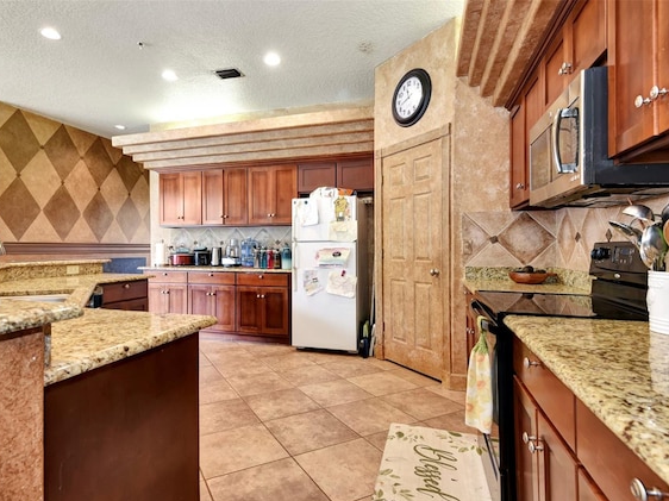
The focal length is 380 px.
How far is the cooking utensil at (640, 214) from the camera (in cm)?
115.1
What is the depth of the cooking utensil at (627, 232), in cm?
121.1
